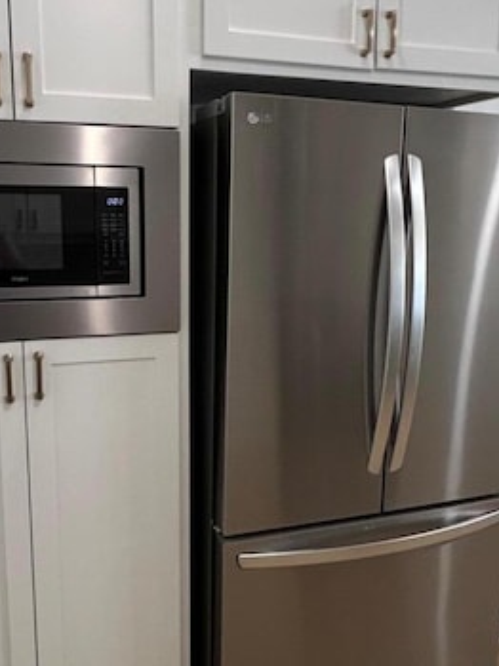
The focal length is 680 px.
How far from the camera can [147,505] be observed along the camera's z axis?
1.72 metres

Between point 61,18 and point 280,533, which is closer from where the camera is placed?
point 61,18

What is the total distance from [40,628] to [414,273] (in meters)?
1.26

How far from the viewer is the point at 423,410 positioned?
1839 millimetres

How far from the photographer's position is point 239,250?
5.18 ft

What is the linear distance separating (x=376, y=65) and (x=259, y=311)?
0.72m

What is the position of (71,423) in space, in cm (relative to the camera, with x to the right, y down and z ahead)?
(-43, 21, 162)

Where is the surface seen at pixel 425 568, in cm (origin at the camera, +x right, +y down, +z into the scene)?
(49, 65, 193)

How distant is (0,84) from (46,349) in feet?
1.91

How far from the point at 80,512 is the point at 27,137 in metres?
0.89

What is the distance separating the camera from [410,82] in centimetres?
185

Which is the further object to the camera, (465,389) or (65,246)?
(465,389)

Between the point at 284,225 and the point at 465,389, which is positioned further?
the point at 465,389

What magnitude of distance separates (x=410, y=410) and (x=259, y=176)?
0.71 metres

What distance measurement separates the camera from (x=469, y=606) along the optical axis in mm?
2034

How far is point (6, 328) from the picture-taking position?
1517 mm

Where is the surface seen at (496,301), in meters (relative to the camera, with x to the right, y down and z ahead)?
(0.66, -0.09, 1.87)

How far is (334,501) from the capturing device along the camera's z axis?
1.79 m

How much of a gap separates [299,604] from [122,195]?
44.5 inches

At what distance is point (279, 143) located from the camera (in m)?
1.55

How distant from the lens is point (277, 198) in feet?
5.16
